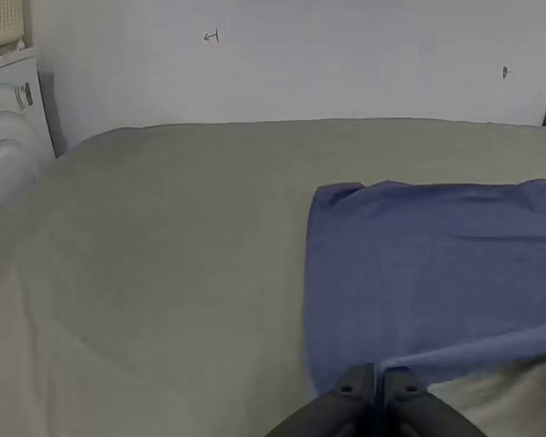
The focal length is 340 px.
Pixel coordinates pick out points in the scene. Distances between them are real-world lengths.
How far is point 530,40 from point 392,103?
57.1cm

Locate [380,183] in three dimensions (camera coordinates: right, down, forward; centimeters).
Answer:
(16.9, -5.7, 52.0)

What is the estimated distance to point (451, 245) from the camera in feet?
1.20

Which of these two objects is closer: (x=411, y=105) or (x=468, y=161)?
(x=468, y=161)

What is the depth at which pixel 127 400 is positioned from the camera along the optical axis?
0.28 metres

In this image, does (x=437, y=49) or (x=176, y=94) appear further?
(x=176, y=94)

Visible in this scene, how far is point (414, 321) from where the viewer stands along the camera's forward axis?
28.4 centimetres

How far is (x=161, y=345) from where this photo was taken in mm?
327

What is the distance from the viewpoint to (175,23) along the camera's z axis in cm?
94.1

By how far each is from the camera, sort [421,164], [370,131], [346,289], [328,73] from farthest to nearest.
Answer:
[328,73], [370,131], [421,164], [346,289]

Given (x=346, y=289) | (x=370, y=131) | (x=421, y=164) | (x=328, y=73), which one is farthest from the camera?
(x=328, y=73)

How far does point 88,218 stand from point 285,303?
419 millimetres

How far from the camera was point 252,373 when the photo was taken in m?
0.29

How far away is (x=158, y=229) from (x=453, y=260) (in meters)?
0.42

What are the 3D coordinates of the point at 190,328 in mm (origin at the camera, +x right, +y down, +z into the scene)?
(-90, 111, 342)

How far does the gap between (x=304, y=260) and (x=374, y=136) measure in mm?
528

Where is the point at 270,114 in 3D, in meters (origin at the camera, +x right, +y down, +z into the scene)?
(-0.020, -0.332, 1.069)

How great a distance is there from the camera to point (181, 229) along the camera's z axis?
0.51 metres

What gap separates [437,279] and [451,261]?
0.124 feet

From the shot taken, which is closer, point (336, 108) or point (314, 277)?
point (314, 277)

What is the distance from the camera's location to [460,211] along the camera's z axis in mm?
417

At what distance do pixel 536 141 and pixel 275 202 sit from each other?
2.631 ft

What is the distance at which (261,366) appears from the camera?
0.29 metres
